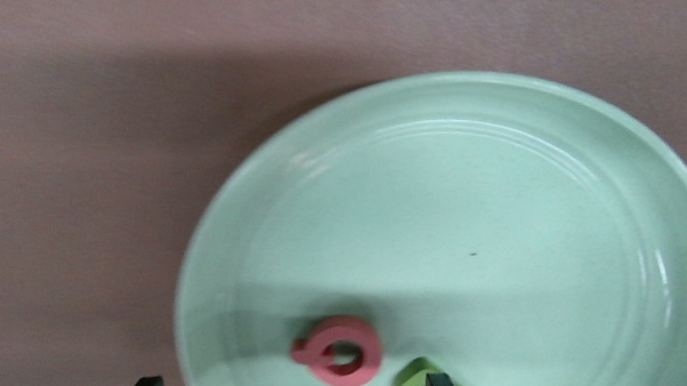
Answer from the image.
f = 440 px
Turning the image 90 degrees clockwise, in which half would the mint green plate seen at (x=504, y=196) land, bottom or top? Return JSON.
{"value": "bottom"}

If the image were rotated by four quarter turns, would the mint green plate seen at (x=504, y=196) sit on the left or right? Return JSON.
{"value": "right"}

Suppose the green letter seen at (x=415, y=379) were carried across to the other side of the gripper. Would the gripper then be to the left of it, as the camera sees it? Return JSON.
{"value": "no"}

